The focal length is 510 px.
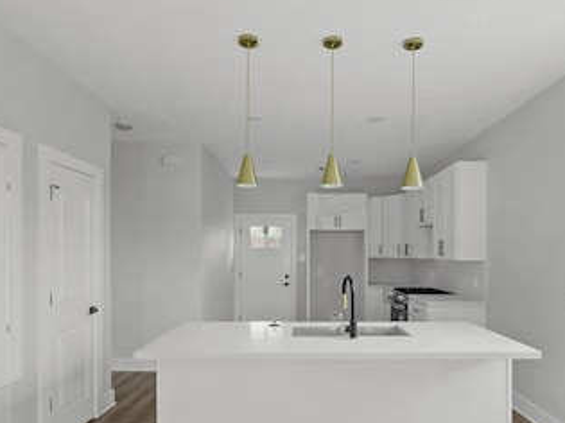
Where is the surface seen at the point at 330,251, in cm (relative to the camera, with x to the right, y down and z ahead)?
(83, 70, 849)

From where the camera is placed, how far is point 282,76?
3.77 m

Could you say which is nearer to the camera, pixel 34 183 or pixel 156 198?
pixel 34 183

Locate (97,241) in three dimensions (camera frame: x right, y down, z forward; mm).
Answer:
(-1496, 256, 4235)

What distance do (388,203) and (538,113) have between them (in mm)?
3819

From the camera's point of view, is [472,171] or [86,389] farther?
[472,171]

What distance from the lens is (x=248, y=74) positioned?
12.2ft

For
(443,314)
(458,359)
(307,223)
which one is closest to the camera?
(458,359)

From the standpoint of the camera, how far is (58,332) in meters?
3.59

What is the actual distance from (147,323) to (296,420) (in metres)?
3.31

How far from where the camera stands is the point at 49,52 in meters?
3.43

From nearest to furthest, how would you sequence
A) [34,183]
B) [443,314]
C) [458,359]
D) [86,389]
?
1. [458,359]
2. [34,183]
3. [86,389]
4. [443,314]

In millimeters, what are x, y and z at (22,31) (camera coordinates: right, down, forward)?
(-1489, -1024, 3116)

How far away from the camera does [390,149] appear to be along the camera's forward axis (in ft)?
20.7

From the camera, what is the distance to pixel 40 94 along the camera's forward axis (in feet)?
11.4

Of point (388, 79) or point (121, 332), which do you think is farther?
point (121, 332)

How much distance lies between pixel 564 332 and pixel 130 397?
382 centimetres

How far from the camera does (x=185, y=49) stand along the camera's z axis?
10.9 feet

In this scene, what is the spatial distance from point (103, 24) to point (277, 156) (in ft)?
12.5

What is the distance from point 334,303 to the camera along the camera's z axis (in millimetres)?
8535

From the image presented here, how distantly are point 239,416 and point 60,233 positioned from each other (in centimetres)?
185

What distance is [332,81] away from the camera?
12.7ft

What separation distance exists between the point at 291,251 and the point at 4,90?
5.73 m
